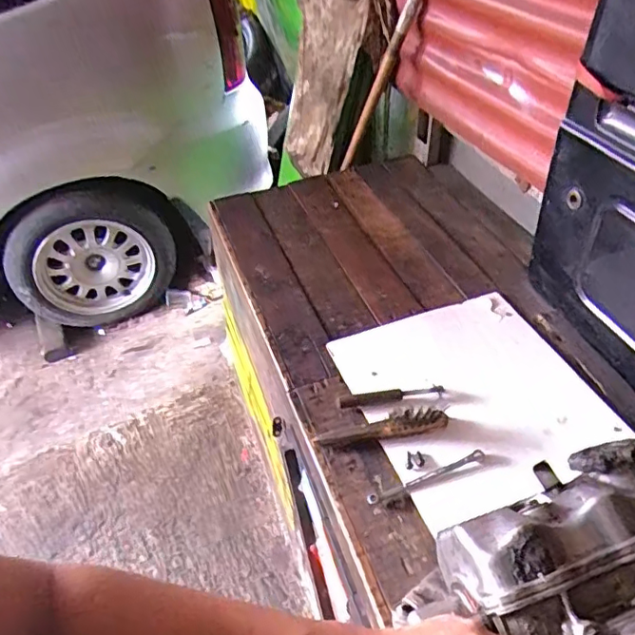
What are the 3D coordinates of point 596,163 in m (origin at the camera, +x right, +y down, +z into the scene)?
(0.426, -0.236, 0.865)

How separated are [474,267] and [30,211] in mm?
1210

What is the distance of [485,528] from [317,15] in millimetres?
1489

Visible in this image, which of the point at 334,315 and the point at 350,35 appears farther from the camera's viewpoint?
the point at 350,35

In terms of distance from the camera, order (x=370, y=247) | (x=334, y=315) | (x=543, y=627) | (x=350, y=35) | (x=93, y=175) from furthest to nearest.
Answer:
(x=93, y=175)
(x=350, y=35)
(x=370, y=247)
(x=334, y=315)
(x=543, y=627)

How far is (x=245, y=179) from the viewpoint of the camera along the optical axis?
2270mm

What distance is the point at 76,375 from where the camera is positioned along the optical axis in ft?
6.262

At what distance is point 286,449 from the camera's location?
3.294ft

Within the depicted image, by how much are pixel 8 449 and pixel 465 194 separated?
1.444m

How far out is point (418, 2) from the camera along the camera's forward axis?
4.141 feet

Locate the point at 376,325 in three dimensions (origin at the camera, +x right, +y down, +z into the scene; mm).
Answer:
(108, 15, 1031)

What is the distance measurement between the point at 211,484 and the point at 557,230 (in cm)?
105.8

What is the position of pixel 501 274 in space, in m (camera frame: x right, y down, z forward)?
(0.360, -0.085, 1.110)

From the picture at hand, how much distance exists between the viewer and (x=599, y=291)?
980mm

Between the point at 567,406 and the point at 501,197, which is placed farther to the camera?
the point at 501,197

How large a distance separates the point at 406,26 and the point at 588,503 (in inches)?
47.07

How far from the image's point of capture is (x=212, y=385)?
5.788 ft

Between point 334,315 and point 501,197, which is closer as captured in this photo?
point 334,315

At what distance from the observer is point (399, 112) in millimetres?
1829

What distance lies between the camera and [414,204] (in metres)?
1.240

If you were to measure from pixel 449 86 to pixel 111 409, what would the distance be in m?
1.369

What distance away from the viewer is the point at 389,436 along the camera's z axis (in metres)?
0.849

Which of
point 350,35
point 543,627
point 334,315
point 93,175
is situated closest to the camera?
point 543,627
